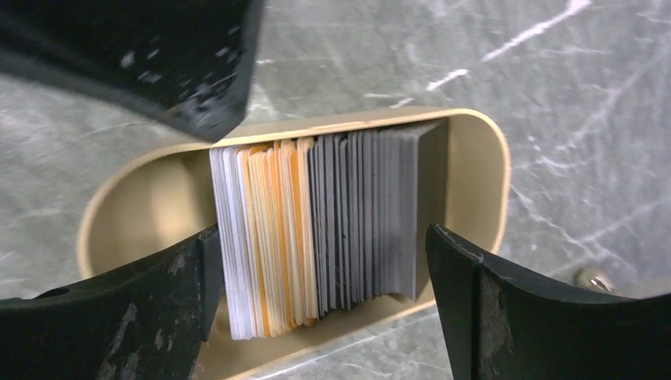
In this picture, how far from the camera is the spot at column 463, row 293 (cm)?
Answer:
10.2
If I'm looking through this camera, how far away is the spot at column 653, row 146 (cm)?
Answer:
31.5
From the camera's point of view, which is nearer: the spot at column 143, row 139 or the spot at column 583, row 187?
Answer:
spot at column 143, row 139
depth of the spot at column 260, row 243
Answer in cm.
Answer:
14.1
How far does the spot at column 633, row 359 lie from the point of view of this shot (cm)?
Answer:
4.7
